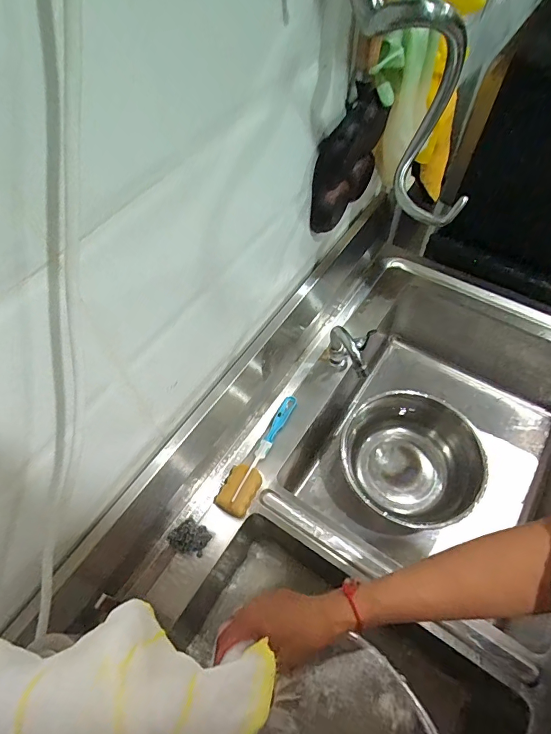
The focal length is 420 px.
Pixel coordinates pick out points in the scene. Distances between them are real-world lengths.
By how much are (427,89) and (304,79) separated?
0.31m

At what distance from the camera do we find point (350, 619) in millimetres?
377

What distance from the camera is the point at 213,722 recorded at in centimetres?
22.0

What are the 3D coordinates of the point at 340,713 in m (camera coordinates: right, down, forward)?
(0.079, 0.418, 0.507)

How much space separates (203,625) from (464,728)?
418mm

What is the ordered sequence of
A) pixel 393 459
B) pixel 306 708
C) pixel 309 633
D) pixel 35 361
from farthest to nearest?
pixel 393 459 > pixel 306 708 > pixel 309 633 > pixel 35 361

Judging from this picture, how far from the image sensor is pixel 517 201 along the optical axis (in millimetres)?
818

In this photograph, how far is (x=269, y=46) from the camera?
0.40m

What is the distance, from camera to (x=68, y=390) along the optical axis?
36.9cm

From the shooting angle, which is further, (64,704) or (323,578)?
(323,578)

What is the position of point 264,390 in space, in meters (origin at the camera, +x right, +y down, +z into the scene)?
(-0.020, 0.041, 0.736)

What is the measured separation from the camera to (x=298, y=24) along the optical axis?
1.301ft

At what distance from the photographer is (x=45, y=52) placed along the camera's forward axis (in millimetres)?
227

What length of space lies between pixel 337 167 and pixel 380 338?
19.57 inches

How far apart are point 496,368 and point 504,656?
0.57 meters

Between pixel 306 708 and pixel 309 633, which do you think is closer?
pixel 309 633

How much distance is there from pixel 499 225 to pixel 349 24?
1.948 ft

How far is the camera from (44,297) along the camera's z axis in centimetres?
30.3

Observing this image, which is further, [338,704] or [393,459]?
[393,459]

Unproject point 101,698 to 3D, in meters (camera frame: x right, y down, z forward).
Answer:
(-0.084, 0.160, 0.202)

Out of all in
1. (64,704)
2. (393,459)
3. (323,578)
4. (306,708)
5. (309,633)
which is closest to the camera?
(64,704)

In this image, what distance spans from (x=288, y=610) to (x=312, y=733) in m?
0.23

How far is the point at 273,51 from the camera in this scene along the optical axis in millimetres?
403
